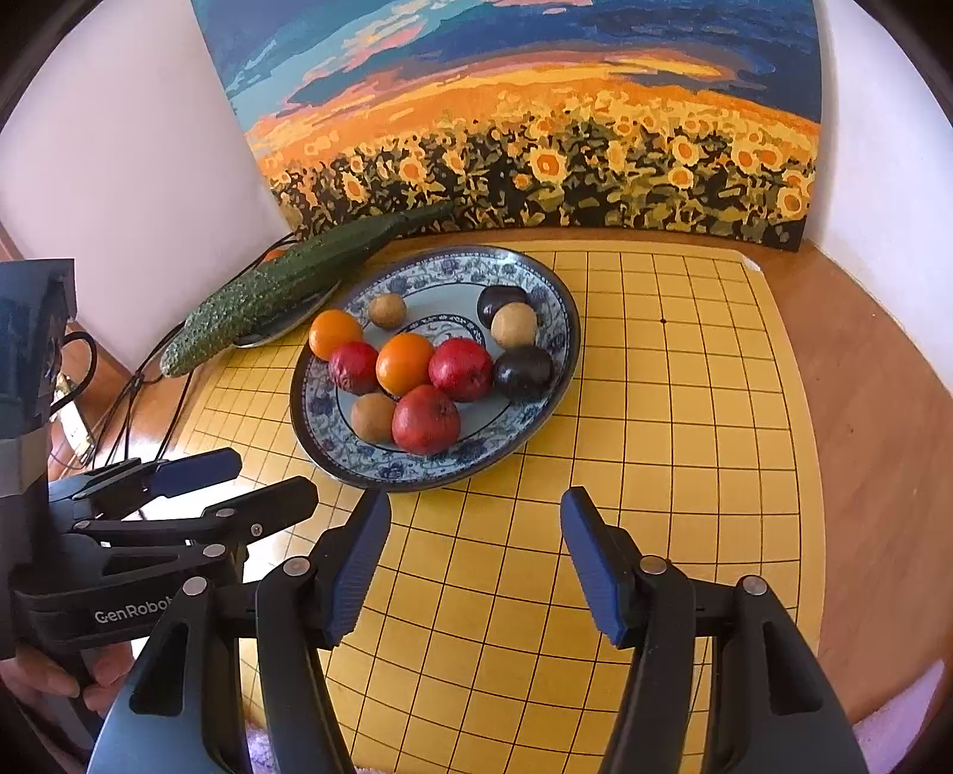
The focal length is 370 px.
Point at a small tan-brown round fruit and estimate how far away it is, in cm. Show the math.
Pixel: (514, 323)
Edge pixels: (491, 325), (536, 325)
Span in pixels = 536 - 491 = 45 px
True span ≈ 2.2 cm
Distance = focal length * true span / span in pixels = 370 * 2.2 / 45 = 18.1 cm
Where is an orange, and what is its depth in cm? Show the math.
Pixel: (402, 361)
Edge pixels: (397, 396), (409, 332)
Span in pixels = sqrt((409 - 397)^2 + (396 - 332)^2) = 65 px
True span ≈ 3.4 cm
Distance = focal length * true span / span in pixels = 370 * 3.4 / 65 = 19.4 cm
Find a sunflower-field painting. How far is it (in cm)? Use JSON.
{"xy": [633, 114], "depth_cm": 17.5}
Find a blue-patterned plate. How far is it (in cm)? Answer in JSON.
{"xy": [438, 283], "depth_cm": 24.6}
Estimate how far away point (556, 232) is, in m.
0.27
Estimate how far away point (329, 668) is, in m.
0.13
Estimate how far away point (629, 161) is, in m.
0.21
